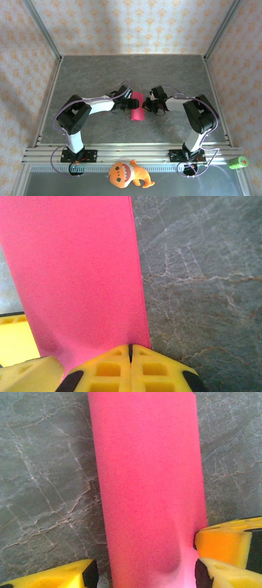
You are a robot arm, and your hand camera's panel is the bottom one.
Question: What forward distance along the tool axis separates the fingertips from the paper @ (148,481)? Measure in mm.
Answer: 17 millimetres

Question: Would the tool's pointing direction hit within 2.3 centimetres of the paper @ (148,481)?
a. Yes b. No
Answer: b

